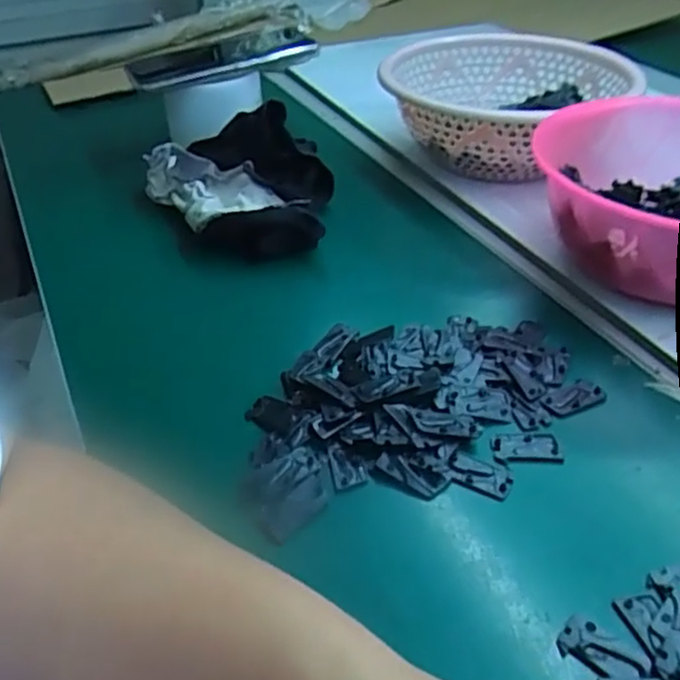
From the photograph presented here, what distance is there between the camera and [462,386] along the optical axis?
37.4cm

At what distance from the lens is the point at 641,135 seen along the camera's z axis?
48.6cm

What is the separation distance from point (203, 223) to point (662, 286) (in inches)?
11.95

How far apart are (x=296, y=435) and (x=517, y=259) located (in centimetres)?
21.7

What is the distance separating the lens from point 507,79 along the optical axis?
0.63 m

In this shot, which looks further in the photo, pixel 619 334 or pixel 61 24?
pixel 61 24

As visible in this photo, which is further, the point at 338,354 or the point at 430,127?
the point at 430,127

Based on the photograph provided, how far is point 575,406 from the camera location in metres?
0.37

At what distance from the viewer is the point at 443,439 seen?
13.76 inches

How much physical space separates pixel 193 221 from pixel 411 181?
0.19 metres

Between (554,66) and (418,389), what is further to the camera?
(554,66)

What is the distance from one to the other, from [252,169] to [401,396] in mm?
244

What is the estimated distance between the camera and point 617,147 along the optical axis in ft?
1.62

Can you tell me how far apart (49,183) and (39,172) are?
3.2cm

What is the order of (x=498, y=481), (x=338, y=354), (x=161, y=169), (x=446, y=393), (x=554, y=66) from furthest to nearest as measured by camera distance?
(x=554, y=66)
(x=161, y=169)
(x=338, y=354)
(x=446, y=393)
(x=498, y=481)

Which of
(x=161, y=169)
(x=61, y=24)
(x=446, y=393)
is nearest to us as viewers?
(x=446, y=393)

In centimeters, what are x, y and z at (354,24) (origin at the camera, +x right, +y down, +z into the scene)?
(1.9, -41.5, 91.2)

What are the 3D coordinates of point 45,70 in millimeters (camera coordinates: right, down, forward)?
(-364, -333, 858)

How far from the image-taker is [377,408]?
1.209 feet

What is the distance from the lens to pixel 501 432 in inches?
14.18

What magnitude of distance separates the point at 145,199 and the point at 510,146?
294 mm

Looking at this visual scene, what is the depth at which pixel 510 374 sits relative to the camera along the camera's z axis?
386mm

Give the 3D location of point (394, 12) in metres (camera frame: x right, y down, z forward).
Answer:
(0.075, -0.445, 0.941)
